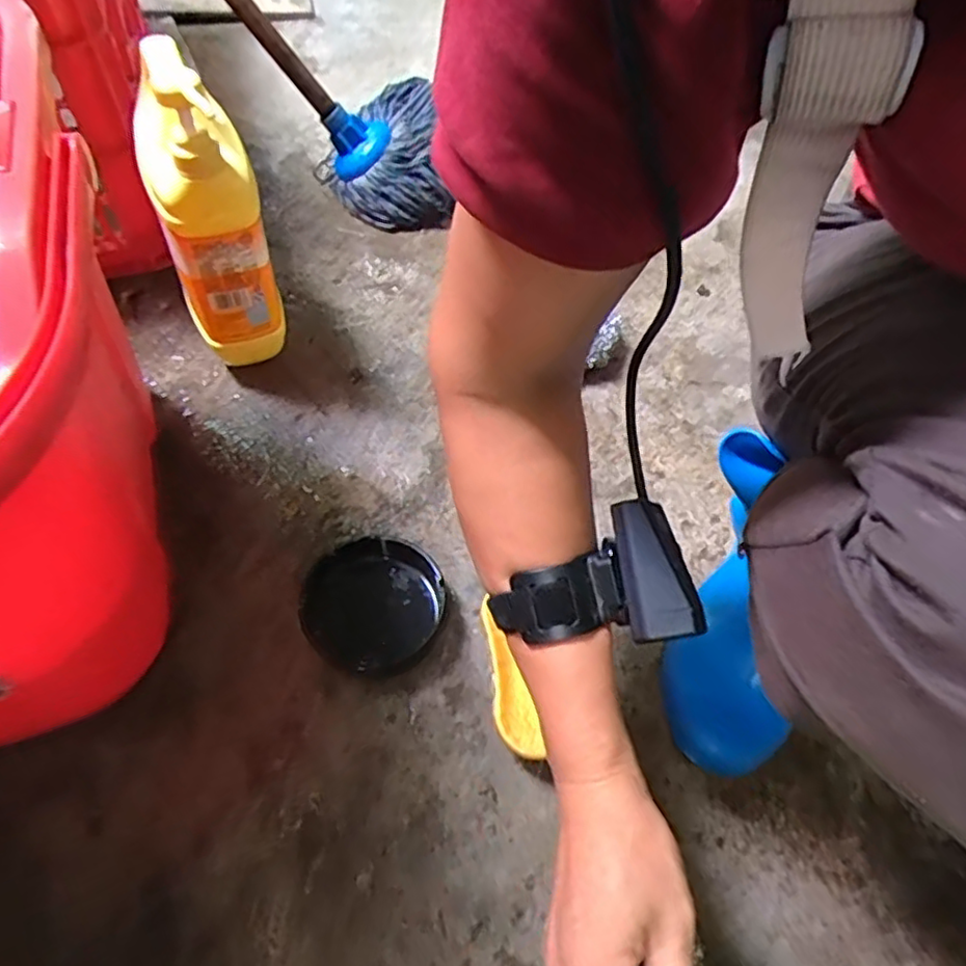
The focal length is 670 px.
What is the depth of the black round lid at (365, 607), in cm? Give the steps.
Edge pixels: (299, 607), (447, 607)
Actual size ≈ 10.9 cm
Apparent size = 447 − 299 = 148 px
Distance from the camera = focal length × actual size / apparent size = 670 × 10.9 / 148 = 49.3 cm
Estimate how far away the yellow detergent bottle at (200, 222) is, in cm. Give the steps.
Edge pixels: (147, 35), (265, 360)
Actual size ≈ 26.7 cm
Apparent size = √((265 − 147)² + (360 − 35)²) = 346 px
Distance from the camera = focal length × actual size / apparent size = 670 × 26.7 / 346 = 51.7 cm
